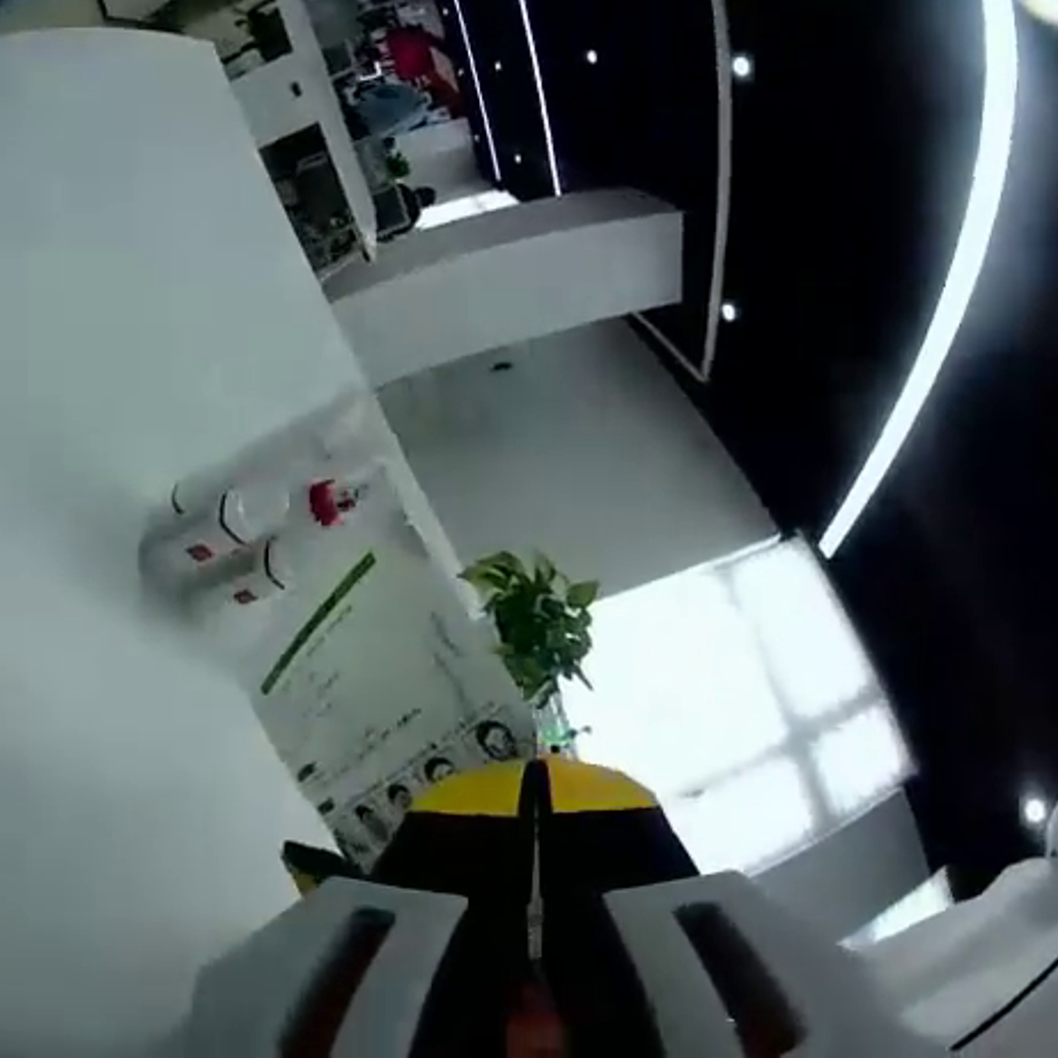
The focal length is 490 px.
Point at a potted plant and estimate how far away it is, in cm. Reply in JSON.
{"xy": [538, 611], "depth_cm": 105.9}
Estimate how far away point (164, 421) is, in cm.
29.5
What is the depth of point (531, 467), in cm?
308.6
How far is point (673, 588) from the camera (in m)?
2.615
